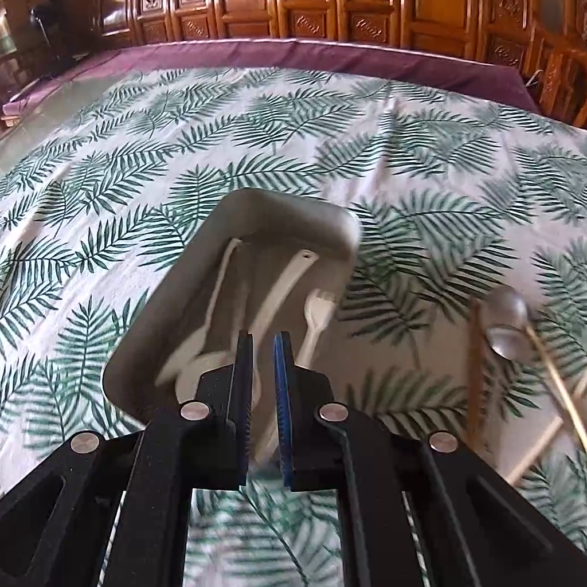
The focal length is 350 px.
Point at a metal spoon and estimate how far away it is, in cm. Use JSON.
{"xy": [507, 322], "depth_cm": 23.8}
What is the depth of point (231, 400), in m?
0.087
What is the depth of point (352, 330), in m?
0.266
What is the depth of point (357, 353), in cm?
25.4
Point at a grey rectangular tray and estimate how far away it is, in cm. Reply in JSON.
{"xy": [325, 219], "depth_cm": 29.0}
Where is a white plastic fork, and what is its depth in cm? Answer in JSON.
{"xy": [314, 322], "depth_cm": 25.2}
